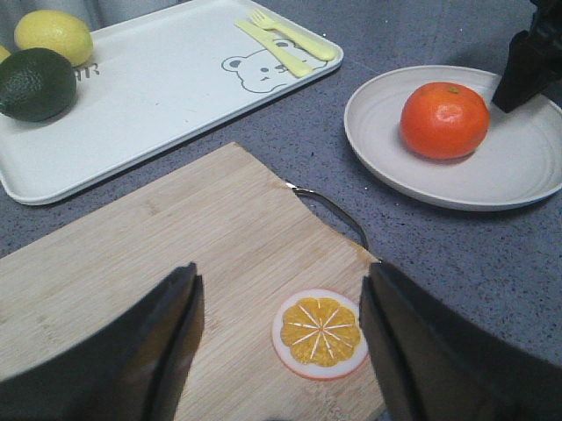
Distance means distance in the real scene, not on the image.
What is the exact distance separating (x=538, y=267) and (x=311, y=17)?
446 millimetres

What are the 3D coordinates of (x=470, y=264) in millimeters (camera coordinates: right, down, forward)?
(136, 53, 312)

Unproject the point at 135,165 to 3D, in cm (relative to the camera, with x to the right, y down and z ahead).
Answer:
(-13.6, -2.4, 40.1)

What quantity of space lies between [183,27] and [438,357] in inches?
23.45

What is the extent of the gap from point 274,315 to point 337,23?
0.452m

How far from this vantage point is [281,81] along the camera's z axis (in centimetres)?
48.7

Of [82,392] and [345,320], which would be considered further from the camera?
[345,320]

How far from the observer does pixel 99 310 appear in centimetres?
28.0

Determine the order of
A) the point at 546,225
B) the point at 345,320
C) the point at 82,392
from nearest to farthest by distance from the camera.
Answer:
the point at 82,392, the point at 345,320, the point at 546,225

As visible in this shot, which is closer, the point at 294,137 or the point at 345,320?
the point at 345,320

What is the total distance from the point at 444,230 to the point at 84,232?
274 mm

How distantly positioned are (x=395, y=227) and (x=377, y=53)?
10.98 inches

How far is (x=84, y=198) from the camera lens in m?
0.373

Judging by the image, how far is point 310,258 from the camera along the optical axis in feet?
0.986

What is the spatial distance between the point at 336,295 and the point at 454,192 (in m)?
0.150

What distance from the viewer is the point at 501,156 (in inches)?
15.39

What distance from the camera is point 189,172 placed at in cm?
36.7

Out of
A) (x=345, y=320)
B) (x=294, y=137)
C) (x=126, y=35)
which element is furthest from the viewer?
(x=126, y=35)

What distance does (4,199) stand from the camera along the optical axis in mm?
374

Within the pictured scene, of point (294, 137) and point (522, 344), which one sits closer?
point (522, 344)

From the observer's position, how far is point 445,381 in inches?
2.94

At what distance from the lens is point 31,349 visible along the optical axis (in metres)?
0.263

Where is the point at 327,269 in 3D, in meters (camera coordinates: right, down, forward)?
(0.031, 0.054, 0.293)
